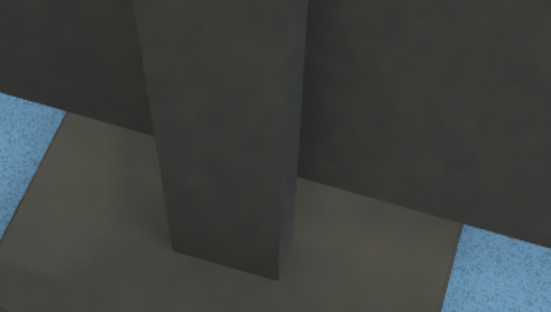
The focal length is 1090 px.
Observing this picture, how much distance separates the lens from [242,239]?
1.715 feet

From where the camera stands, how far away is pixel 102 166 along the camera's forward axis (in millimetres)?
584

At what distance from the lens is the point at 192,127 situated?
44.4cm

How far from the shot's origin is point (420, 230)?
0.567 meters

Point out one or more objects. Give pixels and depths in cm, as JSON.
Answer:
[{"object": "monitor", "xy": [448, 8], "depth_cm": 37.1}]

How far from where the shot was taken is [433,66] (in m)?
0.403

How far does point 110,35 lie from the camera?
1.498ft
